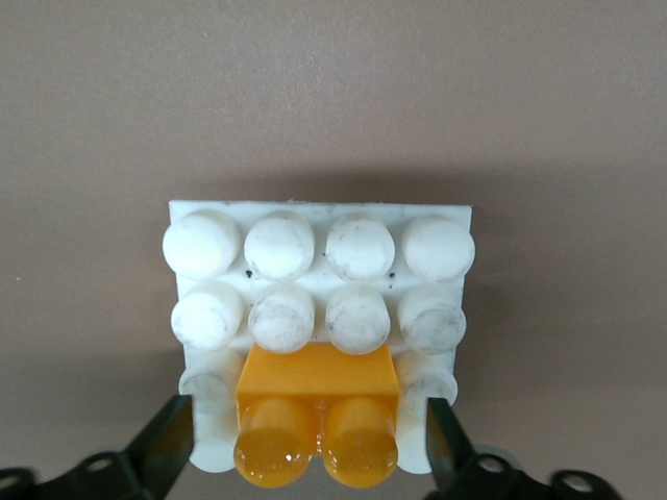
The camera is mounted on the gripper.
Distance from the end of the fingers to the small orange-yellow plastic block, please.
Roughly 1.3 centimetres
